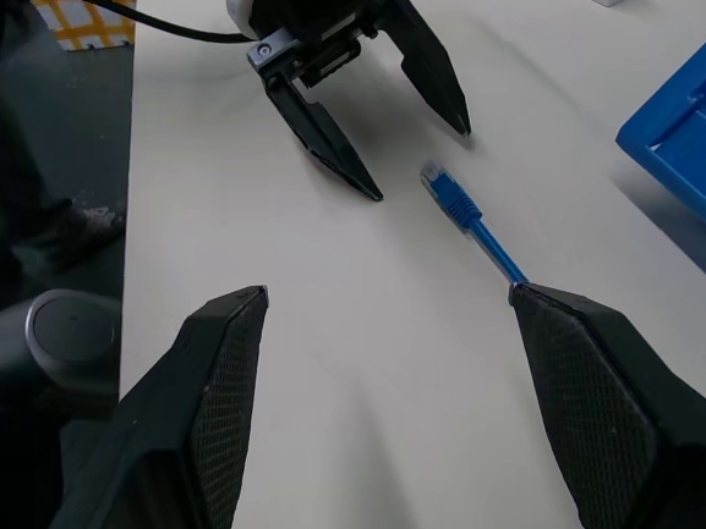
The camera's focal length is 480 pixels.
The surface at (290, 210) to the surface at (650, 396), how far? 19.0 centimeters.
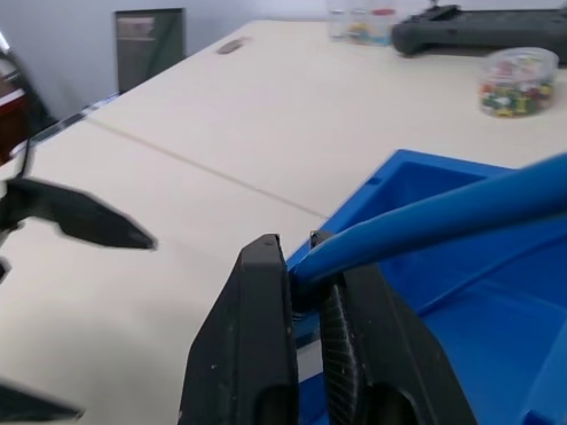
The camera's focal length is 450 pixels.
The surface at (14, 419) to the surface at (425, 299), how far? 21.0 centimeters.
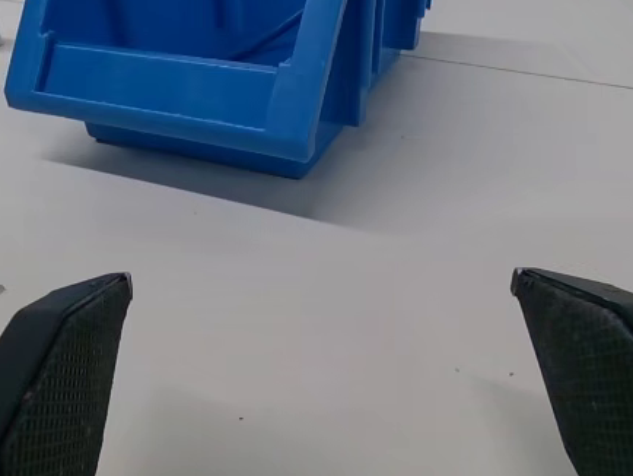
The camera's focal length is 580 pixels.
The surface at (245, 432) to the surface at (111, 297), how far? 5.1 centimeters.
